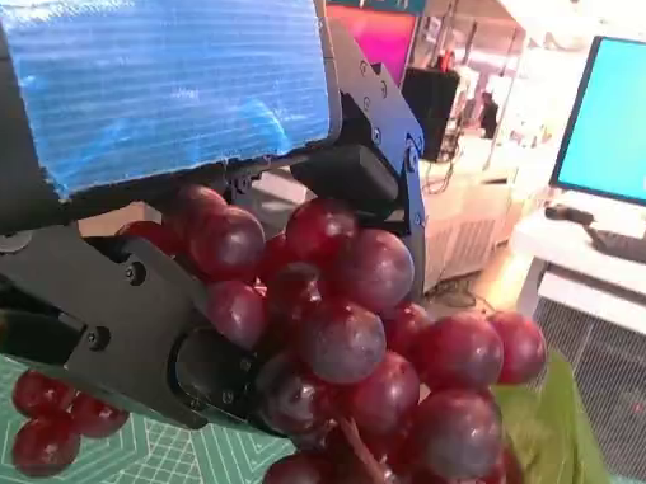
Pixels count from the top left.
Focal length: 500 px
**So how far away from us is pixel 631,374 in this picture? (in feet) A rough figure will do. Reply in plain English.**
The picture puts pixel 631,374 at a depth of 4 ft.

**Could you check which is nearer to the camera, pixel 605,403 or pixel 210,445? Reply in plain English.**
Measured from the camera, the closer of pixel 605,403 and pixel 210,445 is pixel 210,445.

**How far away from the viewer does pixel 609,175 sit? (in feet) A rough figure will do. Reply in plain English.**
The estimated depth of pixel 609,175 from the camera is 4 ft.

